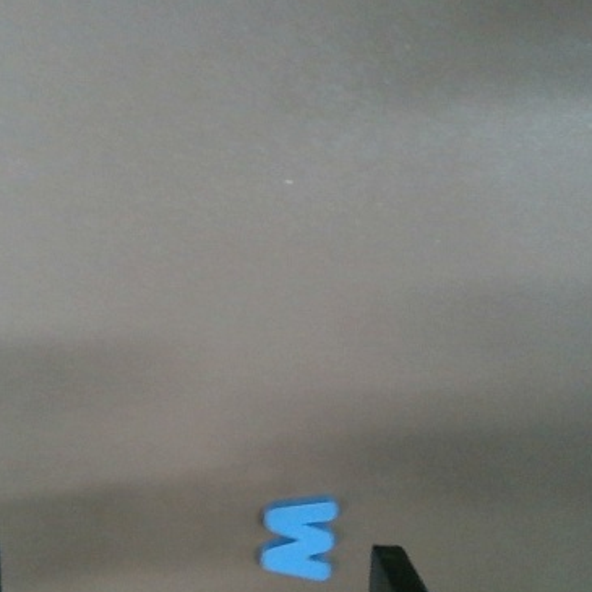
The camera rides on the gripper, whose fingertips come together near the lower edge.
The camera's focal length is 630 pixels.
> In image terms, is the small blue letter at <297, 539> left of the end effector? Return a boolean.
false
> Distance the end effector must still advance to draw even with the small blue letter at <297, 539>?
11.3 centimetres
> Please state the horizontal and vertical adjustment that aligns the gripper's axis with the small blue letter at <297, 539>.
4.2 centimetres right and 3.8 centimetres down
